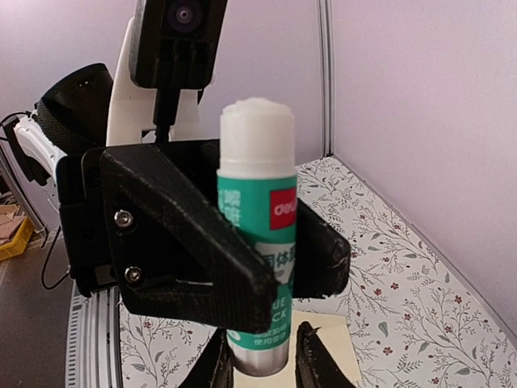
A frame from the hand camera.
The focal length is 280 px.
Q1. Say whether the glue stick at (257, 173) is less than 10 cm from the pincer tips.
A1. yes

